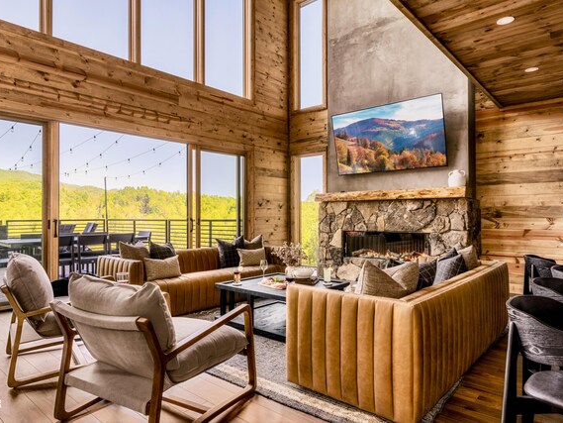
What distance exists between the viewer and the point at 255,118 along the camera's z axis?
24.1 feet

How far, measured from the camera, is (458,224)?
17.2ft

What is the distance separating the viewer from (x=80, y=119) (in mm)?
4995

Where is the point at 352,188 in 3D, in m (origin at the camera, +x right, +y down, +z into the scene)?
(1.17, -0.37, 6.52)

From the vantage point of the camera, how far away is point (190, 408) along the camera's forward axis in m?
2.25

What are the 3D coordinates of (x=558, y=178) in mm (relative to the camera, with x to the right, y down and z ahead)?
(3476, -410, 5024)

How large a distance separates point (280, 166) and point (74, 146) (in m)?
3.83

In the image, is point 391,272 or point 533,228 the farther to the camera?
point 533,228

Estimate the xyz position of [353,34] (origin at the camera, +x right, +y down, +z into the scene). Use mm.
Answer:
(1185, -2910, 6512)

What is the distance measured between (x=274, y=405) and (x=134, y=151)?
14.9 feet

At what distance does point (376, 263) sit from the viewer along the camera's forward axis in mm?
5950

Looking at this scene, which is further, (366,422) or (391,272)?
(391,272)

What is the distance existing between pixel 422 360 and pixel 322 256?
4704 mm

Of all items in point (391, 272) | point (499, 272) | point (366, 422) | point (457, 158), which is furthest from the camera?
point (457, 158)

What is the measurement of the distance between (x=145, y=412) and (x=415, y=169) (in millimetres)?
5071

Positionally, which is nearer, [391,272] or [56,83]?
[391,272]

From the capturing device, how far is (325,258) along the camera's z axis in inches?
263

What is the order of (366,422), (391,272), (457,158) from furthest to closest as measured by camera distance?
1. (457,158)
2. (391,272)
3. (366,422)

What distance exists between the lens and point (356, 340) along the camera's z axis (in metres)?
2.20

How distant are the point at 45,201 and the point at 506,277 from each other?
5.12 m

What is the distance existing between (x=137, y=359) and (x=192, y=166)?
489 centimetres

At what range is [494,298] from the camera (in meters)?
3.21

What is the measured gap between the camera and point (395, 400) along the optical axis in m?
2.08
